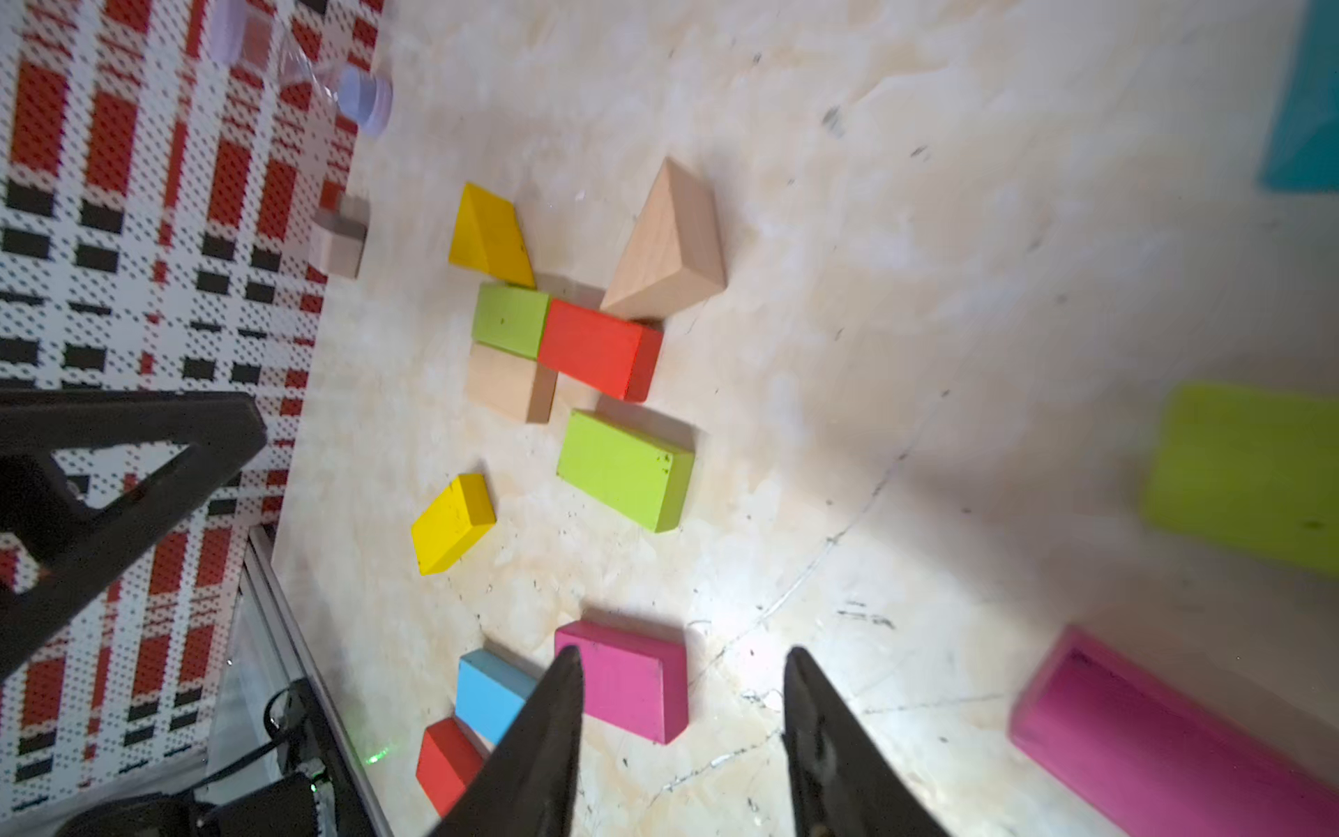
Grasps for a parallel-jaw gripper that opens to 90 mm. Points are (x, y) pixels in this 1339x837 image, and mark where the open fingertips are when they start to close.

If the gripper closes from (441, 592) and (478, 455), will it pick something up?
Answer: Yes

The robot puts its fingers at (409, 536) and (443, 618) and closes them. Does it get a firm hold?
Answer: No

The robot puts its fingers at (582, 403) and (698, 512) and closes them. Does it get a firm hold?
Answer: Yes

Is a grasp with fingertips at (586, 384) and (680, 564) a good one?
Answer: No

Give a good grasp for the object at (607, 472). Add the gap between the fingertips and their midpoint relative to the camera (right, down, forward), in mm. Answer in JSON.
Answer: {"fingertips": [[587, 522], [675, 398]], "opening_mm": 70, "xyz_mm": [-19, 21, 201]}

